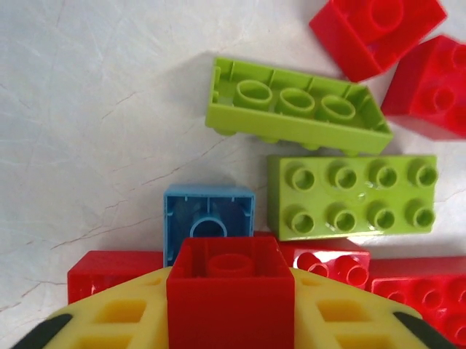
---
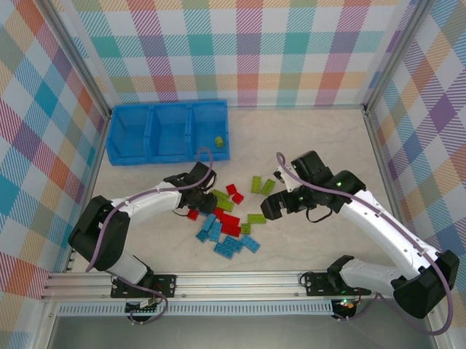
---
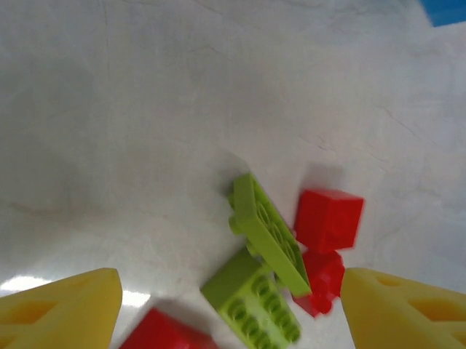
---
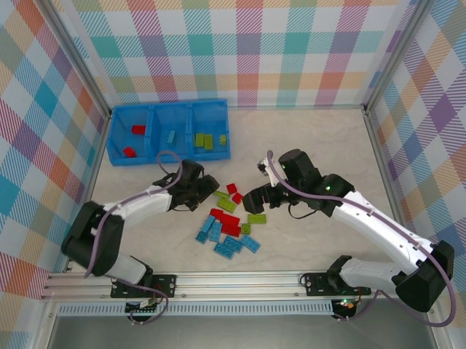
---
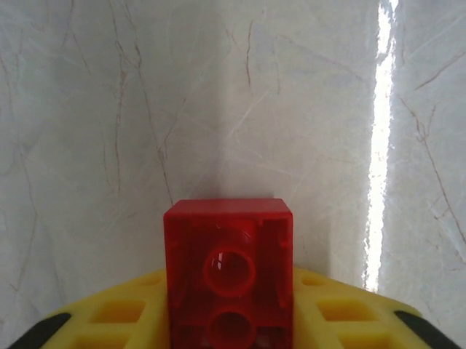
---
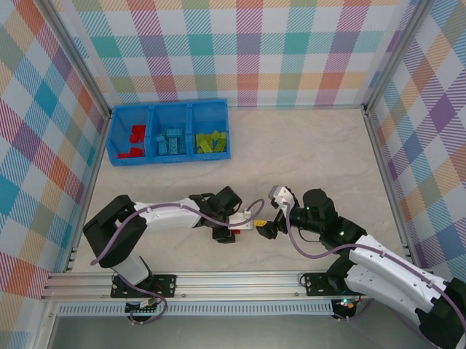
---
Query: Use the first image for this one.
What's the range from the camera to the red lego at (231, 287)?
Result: about 67 mm
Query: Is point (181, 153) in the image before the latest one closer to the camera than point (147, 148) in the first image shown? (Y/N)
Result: Y
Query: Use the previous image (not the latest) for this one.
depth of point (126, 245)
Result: about 97 mm
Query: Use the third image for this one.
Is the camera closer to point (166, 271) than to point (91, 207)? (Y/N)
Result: N
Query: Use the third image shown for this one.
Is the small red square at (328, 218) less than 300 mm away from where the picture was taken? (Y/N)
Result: Y
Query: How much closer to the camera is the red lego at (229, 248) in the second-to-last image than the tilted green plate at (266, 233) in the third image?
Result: 46 mm
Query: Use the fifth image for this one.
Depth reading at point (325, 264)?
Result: about 91 mm
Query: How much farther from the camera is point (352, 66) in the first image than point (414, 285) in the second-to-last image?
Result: 21 mm
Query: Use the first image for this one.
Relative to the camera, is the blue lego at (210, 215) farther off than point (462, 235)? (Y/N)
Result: N
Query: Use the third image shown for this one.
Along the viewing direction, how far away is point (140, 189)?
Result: about 119 mm
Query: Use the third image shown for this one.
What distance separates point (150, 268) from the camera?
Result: about 130 mm
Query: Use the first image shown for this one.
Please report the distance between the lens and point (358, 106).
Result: about 114 mm
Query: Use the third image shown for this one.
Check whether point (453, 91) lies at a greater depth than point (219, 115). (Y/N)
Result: Y
